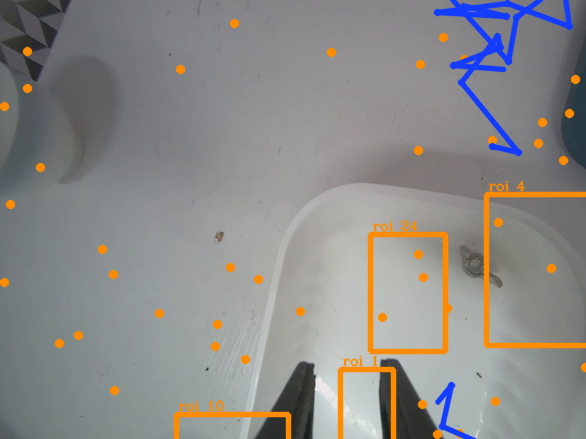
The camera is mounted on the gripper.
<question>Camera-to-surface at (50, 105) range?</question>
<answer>The surface at (50, 105) sits about 300 millimetres away.</answer>
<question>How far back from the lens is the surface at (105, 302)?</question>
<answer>Looks like 267 millimetres.</answer>
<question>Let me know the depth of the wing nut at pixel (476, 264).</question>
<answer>Roughly 164 millimetres from the viewpoint.</answer>
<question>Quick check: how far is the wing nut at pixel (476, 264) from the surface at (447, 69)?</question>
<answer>Estimated: 148 millimetres.</answer>
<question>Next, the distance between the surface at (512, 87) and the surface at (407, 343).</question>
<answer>Roughly 201 millimetres.</answer>
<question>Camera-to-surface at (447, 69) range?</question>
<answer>Close to 192 millimetres.</answer>
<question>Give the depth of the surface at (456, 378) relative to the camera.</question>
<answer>Roughly 161 millimetres from the viewpoint.</answer>
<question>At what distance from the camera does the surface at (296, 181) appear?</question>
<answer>219 millimetres or so.</answer>
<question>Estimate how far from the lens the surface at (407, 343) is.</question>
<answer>Depth: 175 millimetres.</answer>
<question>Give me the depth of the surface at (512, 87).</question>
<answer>Looks like 175 millimetres.</answer>
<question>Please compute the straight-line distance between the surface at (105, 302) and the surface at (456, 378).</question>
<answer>Estimated: 322 millimetres.</answer>
